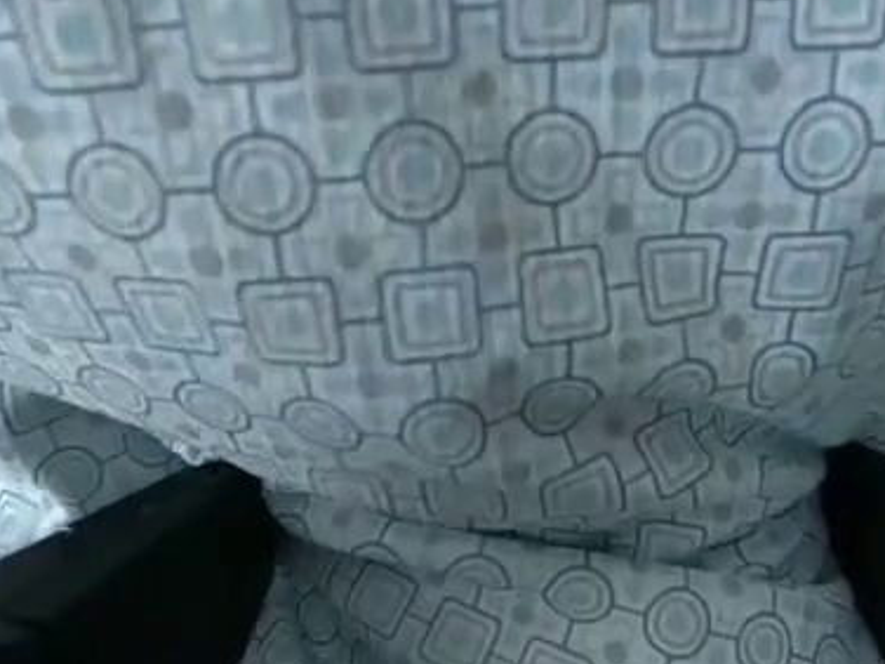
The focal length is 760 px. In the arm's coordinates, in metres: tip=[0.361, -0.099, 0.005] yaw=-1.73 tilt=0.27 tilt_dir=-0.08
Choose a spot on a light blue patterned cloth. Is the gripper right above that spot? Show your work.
Light blue patterned cloth: pixel (490, 222)
Going straight down, the gripper lands at: (558, 487)
Error right in the picture: about -0.008 m
Error up in the picture: about 0.033 m
Picture right, in the arm's axes = (cos(yaw), sin(yaw)) = (cos(-1.73), sin(-1.73)) = (-0.159, -0.987)
Picture up, in the arm's axes = (-sin(yaw), cos(yaw)) = (0.987, -0.159)
Move = error right * picture right + error up * picture up = -0.008 * (-0.159, -0.987) + 0.033 * (0.987, -0.159) = (0.034, 0.003) m
Target = tip + move = (0.361, -0.099) + (0.034, 0.003) = (0.395, -0.096) m
Distance to move = sqrt(0.034^2 + 0.003^2) = 0.034 m
Lined up (within 0.02 m)? 0.034 >= 0.02, so no
